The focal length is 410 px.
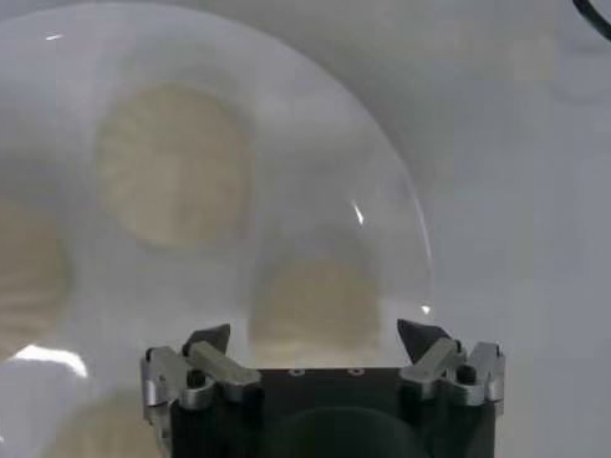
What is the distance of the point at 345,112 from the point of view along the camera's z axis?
0.782ft

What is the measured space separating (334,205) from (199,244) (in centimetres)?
8.3

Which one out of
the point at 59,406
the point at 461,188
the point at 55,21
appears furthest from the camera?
the point at 461,188

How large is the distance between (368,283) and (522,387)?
16.5cm

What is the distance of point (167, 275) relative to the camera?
0.739 feet

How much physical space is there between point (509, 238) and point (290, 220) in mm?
173

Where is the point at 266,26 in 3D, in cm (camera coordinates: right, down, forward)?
(-2.3, -12.0, 24.5)

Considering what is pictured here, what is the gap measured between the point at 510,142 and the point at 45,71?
297 millimetres

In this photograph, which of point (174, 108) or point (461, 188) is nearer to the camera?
point (174, 108)

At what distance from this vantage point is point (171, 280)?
226 millimetres

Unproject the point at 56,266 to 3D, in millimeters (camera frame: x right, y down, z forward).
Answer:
(-128, 20, 207)

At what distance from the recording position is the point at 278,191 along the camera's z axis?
241 mm

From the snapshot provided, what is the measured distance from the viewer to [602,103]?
0.332m

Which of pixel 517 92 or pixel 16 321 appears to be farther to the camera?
pixel 517 92

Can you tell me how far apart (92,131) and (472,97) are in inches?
9.67

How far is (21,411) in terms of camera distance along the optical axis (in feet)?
0.673

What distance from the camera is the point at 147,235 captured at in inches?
8.69

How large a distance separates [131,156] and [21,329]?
0.104 metres

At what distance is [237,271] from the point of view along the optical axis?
0.237 m

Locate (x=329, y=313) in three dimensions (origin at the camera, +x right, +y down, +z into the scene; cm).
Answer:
(1.5, 5.3, 25.6)

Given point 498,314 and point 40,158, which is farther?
point 498,314

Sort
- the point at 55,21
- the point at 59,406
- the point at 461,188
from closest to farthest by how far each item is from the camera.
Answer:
the point at 55,21, the point at 59,406, the point at 461,188

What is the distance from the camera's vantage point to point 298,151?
9.48 inches
